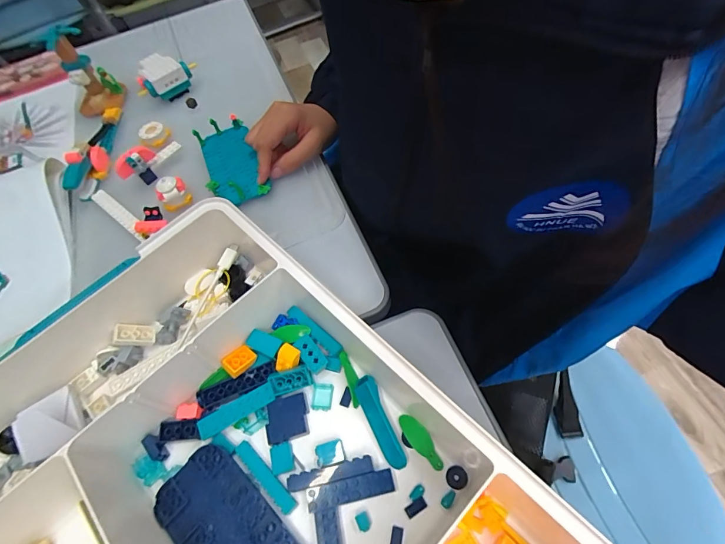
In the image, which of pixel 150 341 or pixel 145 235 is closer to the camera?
pixel 150 341

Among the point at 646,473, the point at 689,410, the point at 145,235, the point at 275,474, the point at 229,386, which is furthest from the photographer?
the point at 689,410

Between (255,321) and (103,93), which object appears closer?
(255,321)

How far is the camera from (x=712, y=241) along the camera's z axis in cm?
19.2

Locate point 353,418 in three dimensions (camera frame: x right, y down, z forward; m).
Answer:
(-0.007, 0.119, 0.313)

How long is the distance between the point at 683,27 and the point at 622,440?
1.784ft

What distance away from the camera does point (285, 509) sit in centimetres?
28.2

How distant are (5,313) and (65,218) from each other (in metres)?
0.118

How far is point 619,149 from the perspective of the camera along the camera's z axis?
0.195 meters

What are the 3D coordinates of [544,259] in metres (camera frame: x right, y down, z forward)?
(0.142, -0.009, 0.303)

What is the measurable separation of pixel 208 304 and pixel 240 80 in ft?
1.416

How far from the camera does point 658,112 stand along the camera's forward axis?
172mm

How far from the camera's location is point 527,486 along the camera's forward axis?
21.9 cm

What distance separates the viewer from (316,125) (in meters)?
0.439

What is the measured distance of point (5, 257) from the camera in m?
0.431

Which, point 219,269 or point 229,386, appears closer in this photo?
point 229,386

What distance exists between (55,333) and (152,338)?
2.84 inches

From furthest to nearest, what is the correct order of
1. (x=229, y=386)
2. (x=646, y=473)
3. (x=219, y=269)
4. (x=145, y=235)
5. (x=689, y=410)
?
(x=689, y=410)
(x=646, y=473)
(x=145, y=235)
(x=219, y=269)
(x=229, y=386)

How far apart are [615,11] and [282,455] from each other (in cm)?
32.8

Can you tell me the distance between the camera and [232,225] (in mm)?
369

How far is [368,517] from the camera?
276mm

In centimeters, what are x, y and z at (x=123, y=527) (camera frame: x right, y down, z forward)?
(-17.3, 18.5, 28.0)

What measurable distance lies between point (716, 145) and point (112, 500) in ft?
1.413
